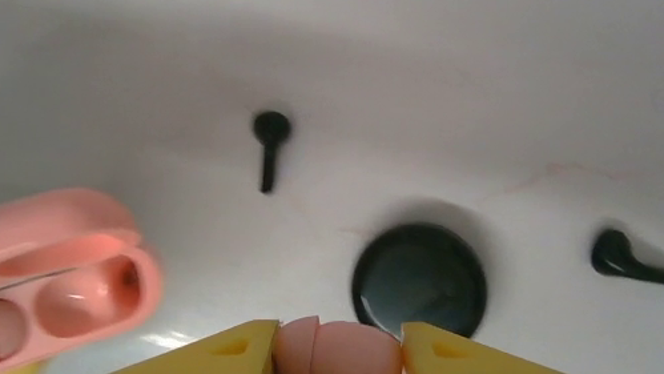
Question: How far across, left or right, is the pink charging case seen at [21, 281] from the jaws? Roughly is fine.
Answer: It comes to 7cm to the left.

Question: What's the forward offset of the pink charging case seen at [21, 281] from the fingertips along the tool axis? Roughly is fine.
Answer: The pink charging case seen at [21, 281] is 2cm ahead.

